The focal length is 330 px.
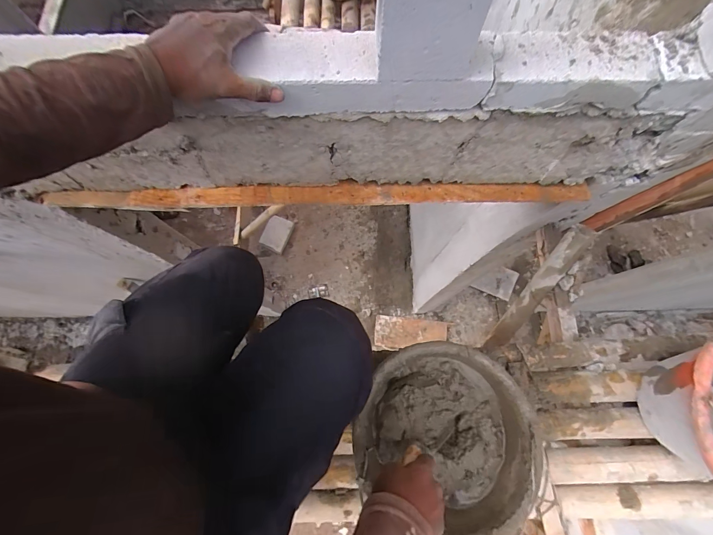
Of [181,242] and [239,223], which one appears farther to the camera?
[239,223]

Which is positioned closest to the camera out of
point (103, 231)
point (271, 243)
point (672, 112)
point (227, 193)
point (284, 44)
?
point (284, 44)

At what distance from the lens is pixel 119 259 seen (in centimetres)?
97.6

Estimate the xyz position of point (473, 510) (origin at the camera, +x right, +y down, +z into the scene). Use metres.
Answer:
(0.182, 0.379, 0.518)

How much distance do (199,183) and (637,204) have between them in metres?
0.856

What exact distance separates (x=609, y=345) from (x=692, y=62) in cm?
52.8

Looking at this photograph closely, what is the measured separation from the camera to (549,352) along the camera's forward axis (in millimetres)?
699

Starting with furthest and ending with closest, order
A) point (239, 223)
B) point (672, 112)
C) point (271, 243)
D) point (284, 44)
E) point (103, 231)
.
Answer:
point (271, 243), point (239, 223), point (103, 231), point (672, 112), point (284, 44)

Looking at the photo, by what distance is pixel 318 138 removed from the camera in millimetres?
489

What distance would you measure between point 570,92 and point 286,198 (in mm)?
448

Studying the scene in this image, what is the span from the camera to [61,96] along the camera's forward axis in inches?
12.18

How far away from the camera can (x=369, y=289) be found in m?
2.511

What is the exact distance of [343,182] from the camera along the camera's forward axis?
604mm

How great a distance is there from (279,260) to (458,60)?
88.59 inches

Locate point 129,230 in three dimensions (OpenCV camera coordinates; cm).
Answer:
(-58.1, -9.4, 85.2)

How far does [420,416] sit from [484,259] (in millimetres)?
779

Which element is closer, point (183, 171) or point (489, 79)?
point (489, 79)

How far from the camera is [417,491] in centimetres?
38.2

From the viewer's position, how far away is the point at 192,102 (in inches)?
15.15

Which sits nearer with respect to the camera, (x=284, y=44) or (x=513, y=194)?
(x=284, y=44)

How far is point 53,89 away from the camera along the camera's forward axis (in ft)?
1.010

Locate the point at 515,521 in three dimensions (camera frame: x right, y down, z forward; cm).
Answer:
(22.1, 35.4, 46.4)

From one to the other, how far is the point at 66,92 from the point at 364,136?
33.4 centimetres
